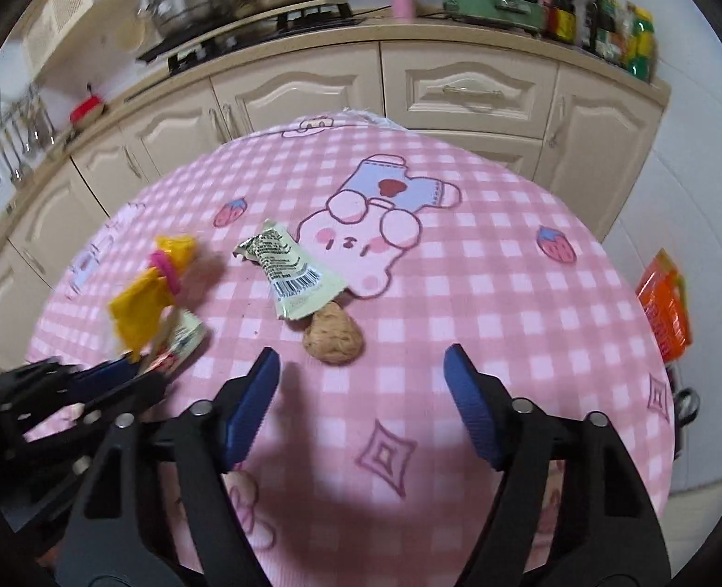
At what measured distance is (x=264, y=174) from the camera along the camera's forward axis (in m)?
0.223

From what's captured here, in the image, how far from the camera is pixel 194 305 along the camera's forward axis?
0.156m

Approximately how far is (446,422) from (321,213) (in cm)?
14.7

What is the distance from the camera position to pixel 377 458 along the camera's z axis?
10.4 cm

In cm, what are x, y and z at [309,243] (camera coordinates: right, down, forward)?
(-3.2, -3.0, 17.2)

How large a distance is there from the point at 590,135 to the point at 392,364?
31.97 inches

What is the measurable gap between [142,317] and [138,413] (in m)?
0.050

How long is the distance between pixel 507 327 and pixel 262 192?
0.196 metres

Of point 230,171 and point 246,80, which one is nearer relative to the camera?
point 230,171

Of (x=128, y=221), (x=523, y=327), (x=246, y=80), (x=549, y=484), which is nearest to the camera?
(x=549, y=484)

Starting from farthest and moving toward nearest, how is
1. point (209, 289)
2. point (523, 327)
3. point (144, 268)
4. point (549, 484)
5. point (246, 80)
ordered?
1. point (246, 80)
2. point (144, 268)
3. point (209, 289)
4. point (523, 327)
5. point (549, 484)

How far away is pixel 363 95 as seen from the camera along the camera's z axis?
52.3cm

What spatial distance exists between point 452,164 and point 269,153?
0.171 meters

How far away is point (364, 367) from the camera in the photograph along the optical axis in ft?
0.416

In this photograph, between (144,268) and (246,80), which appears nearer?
(144,268)

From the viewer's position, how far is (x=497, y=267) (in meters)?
0.147

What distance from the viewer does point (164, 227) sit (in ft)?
0.679

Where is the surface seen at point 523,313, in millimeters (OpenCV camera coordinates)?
(83, 11, 130)

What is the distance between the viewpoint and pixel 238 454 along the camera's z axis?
0.222ft

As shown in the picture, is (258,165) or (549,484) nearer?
(549,484)

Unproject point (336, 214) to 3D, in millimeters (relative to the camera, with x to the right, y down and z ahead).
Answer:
(-16, -52, 183)

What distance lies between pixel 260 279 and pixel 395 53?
56.4 cm

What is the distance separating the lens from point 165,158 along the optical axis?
26.08 inches
